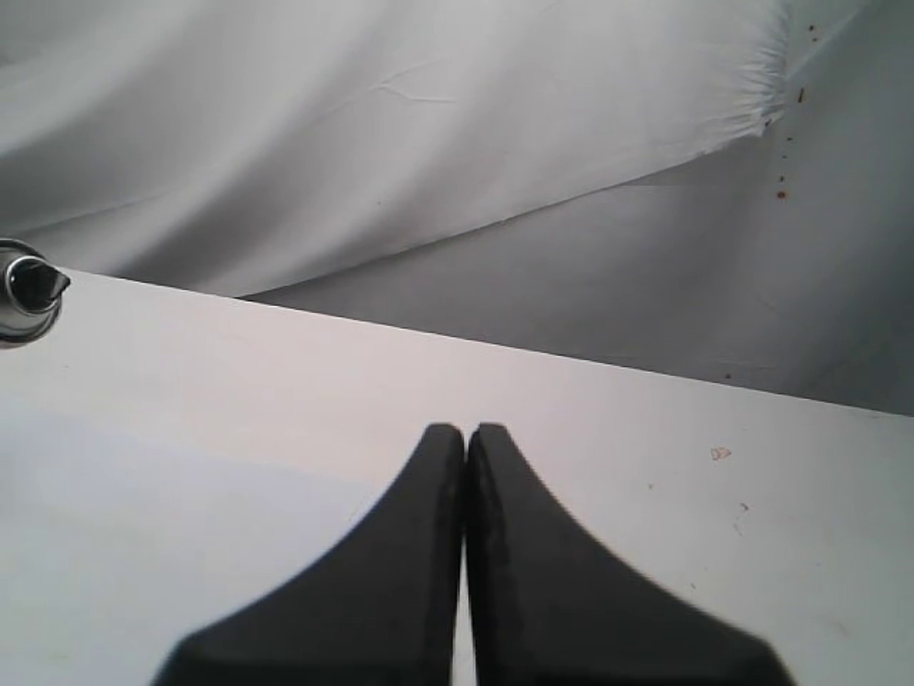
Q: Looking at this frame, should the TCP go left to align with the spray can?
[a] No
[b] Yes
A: [b] Yes
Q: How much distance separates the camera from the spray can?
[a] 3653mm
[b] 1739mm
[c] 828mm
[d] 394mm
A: [d] 394mm
